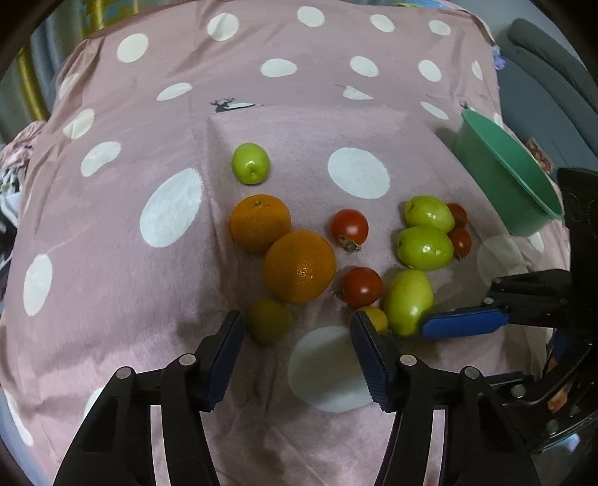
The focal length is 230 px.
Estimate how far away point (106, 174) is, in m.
0.19
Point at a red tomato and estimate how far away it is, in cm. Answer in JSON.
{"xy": [350, 228], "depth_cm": 16.5}
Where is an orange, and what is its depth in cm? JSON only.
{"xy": [299, 264], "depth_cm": 13.0}
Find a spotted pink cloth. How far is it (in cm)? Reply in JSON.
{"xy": [129, 267], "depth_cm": 14.8}
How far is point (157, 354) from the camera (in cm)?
11.4
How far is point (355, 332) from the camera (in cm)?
10.6
